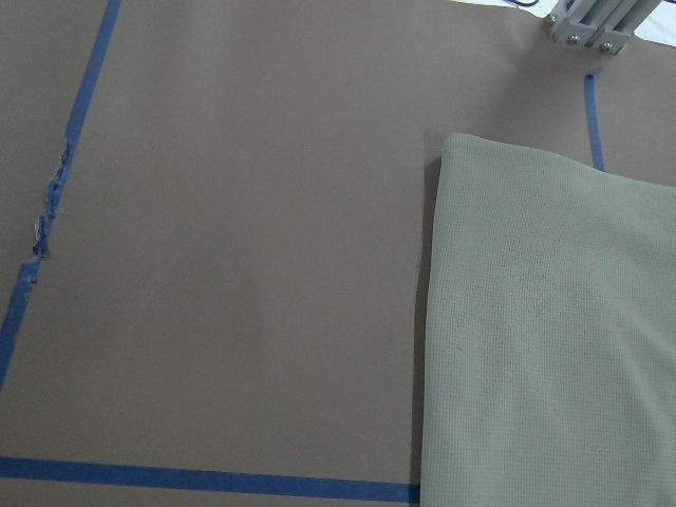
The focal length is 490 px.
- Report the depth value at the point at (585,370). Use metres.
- Approximately 0.331 m.
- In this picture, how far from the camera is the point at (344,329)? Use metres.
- 0.314 m from the camera.
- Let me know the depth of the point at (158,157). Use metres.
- I'd say 0.337 m.
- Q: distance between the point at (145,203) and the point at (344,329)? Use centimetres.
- My estimate is 15.4 cm.
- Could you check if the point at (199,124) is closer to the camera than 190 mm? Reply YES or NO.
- NO.
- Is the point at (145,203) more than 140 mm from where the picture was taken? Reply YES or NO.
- YES.
